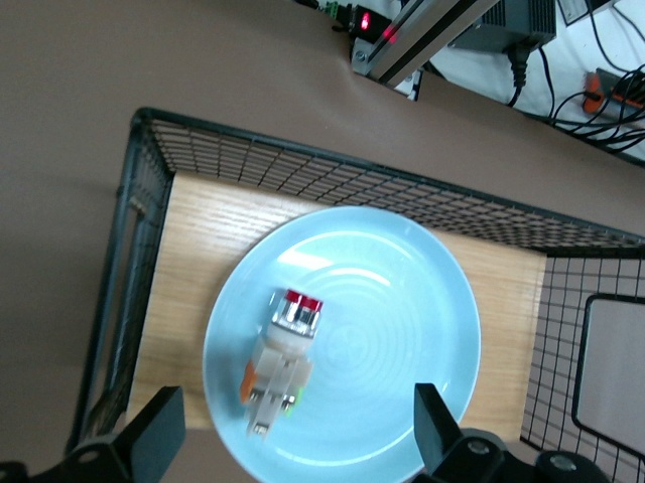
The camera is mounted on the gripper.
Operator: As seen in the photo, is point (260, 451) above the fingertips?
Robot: no
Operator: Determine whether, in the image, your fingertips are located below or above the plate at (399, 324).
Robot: below
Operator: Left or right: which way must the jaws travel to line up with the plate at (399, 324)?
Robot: right
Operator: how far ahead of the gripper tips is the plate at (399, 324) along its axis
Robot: 0.115 m
